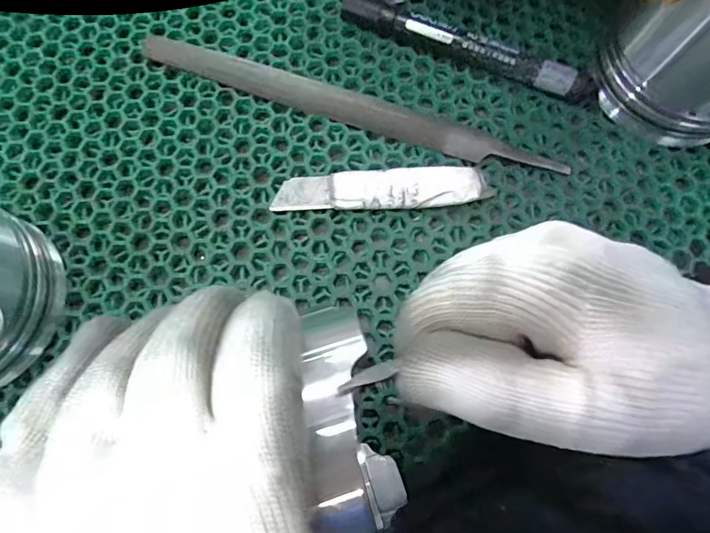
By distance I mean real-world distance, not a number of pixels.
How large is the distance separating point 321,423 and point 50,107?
243 mm

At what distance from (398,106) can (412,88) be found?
1.5 centimetres

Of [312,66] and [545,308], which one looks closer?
[545,308]

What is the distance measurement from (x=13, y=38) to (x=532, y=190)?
310 millimetres

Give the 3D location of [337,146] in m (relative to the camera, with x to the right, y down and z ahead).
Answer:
(-0.010, -0.066, 0.243)

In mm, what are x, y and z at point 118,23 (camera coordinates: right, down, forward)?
(-140, -144, 262)

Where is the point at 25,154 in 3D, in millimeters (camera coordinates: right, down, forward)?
(-179, -61, 241)

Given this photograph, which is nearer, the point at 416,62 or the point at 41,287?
the point at 41,287

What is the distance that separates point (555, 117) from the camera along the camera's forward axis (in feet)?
0.818

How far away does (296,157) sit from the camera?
0.242 meters

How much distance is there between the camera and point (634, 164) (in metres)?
0.242

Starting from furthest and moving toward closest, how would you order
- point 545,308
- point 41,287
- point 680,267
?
point 680,267 → point 41,287 → point 545,308

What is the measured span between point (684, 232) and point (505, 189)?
95 mm

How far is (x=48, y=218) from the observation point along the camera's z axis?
231 millimetres

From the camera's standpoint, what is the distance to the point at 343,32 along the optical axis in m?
0.260

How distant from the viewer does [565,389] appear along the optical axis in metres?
0.117

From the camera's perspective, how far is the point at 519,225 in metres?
0.236

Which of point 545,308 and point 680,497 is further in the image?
point 680,497

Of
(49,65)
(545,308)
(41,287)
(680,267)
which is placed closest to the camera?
(545,308)

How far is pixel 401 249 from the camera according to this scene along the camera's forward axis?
23.1 cm

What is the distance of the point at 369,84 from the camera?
0.828 ft

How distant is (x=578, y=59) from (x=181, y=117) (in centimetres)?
22.8

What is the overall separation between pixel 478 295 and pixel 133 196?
0.191m
